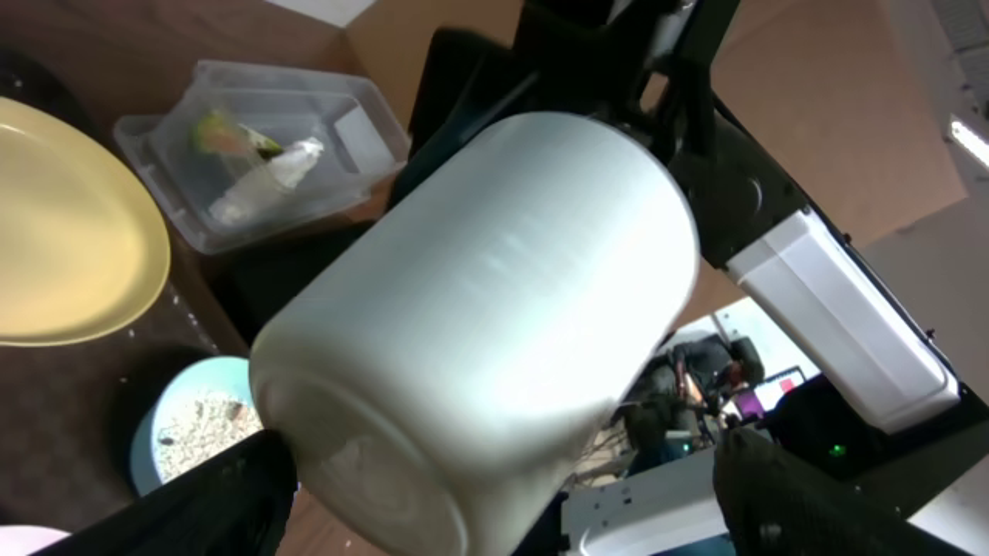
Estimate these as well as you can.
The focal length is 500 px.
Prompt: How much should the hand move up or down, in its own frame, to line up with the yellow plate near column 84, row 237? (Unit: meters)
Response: 0.059 m down

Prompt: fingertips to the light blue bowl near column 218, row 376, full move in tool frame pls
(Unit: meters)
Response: 0.213 m to the left; 0.162 m down; 0.237 m forward

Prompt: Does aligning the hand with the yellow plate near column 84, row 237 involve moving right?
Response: nope

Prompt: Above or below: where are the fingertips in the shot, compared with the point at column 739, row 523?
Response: above

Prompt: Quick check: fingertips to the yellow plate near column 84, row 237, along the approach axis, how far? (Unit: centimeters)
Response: 26.5 cm

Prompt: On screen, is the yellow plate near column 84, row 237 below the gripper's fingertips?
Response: nope

